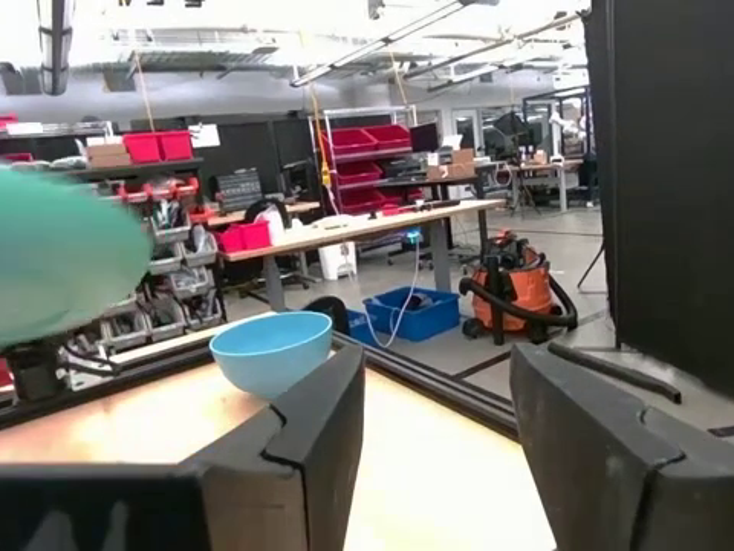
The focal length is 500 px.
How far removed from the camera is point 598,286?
10.823 feet

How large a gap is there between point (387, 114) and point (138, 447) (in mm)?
5026

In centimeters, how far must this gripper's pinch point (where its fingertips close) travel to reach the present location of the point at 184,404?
58.0

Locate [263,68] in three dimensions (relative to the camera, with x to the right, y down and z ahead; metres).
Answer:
(-1.022, -2.063, 4.969)

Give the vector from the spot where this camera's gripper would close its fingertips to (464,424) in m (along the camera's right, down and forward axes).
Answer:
(0.082, 0.130, 0.381)

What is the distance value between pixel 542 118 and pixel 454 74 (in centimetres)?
105.0

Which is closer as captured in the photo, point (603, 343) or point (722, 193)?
point (722, 193)

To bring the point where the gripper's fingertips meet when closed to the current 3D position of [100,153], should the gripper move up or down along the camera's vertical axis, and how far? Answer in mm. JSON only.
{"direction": "up", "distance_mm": 511}

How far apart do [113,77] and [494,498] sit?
17.550 ft

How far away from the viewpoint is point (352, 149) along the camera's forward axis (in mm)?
3837

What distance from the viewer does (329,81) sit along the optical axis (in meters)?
5.16

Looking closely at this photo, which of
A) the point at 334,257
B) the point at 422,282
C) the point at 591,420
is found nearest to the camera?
the point at 591,420

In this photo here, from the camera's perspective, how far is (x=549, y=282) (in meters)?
2.79

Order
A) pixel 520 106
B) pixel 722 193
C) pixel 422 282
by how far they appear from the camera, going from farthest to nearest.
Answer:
1. pixel 520 106
2. pixel 422 282
3. pixel 722 193

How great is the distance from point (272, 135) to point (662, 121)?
136.10 inches

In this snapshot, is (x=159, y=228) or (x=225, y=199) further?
(x=225, y=199)

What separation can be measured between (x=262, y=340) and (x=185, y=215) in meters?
1.67

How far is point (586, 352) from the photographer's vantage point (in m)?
2.39

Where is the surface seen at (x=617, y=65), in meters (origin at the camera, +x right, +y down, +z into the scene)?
(1.026, -0.862, 1.981)

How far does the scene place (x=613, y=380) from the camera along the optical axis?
2162mm

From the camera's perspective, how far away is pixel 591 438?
0.230 ft

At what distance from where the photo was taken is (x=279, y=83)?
5.16 metres

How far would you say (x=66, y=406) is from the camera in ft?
2.14

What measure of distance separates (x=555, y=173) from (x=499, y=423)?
17.416 ft

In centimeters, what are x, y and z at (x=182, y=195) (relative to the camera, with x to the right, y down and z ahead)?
(-80.1, -35.0, 219.1)

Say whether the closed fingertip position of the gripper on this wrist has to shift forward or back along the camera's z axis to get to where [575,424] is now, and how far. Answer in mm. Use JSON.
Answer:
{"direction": "back", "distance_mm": 34}

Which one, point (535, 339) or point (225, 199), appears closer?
point (535, 339)
